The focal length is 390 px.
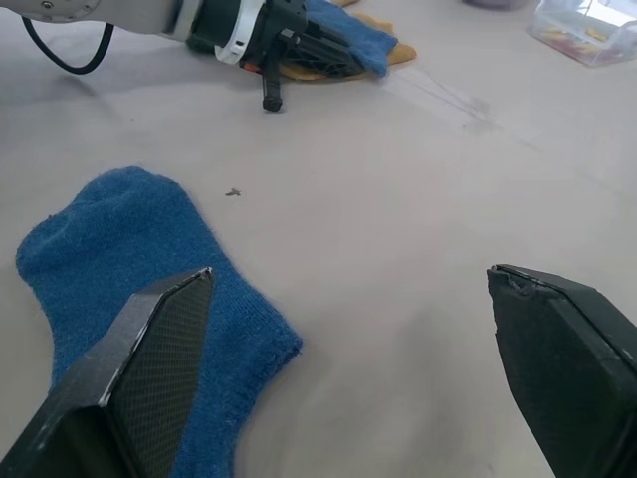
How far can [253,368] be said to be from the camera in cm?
14.8

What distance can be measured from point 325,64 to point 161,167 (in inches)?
6.28

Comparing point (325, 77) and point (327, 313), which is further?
point (325, 77)

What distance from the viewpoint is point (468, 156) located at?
27.0cm

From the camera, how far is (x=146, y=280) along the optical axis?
6.76 inches

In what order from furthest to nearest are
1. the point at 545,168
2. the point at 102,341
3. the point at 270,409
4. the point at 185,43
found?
the point at 185,43 > the point at 545,168 > the point at 270,409 > the point at 102,341

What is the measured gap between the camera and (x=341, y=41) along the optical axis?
316 millimetres

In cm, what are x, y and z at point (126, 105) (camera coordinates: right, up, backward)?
(-13.1, 9.5, -27.2)

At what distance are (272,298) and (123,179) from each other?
0.096 meters

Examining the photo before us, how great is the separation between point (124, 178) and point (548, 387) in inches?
7.58

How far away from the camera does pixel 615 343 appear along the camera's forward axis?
61 mm

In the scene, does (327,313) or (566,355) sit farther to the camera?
(327,313)

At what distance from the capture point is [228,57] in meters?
0.287

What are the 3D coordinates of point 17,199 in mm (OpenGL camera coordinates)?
(-157, 21, -204)

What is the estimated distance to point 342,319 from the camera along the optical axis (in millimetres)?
171

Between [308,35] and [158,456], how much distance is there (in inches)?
11.91

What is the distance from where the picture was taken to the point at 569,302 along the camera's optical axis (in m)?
0.072

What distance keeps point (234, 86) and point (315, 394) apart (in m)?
0.244

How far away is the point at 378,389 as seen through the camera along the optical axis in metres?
0.150

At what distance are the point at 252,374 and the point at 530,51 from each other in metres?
0.444

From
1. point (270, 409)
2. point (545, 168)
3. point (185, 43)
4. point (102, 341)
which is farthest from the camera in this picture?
point (185, 43)

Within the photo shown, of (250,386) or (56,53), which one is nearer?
(250,386)

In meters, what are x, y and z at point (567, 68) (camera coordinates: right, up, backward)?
(0.257, 0.173, -0.390)
